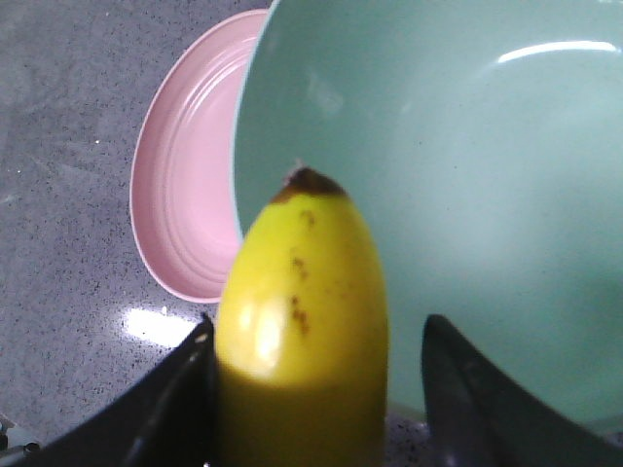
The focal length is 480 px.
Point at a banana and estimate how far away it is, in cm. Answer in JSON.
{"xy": [302, 336], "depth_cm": 9.0}
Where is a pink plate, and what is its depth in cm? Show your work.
Pixel: (185, 228)
Edge pixels: (175, 294), (206, 32)
Apparent size = sqrt((206 - 175)**2 + (294 - 32)**2) = 264 px
Physical size ~ 19.2 cm
Depth = focal length * physical size / apparent size = 480 * 19.2 / 264 = 34.9 cm
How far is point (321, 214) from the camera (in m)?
0.101
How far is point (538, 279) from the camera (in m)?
0.201
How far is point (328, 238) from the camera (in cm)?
9.7
